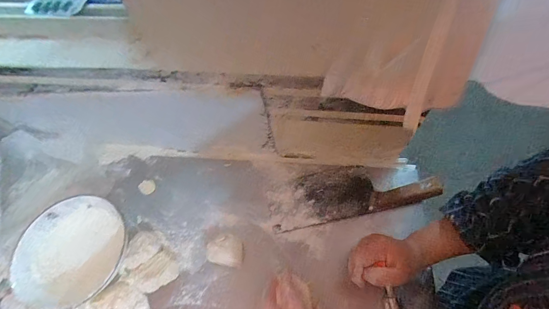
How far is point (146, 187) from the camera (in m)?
0.559
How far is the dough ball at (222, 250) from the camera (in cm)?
48.4
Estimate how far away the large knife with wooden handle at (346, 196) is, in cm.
52.2
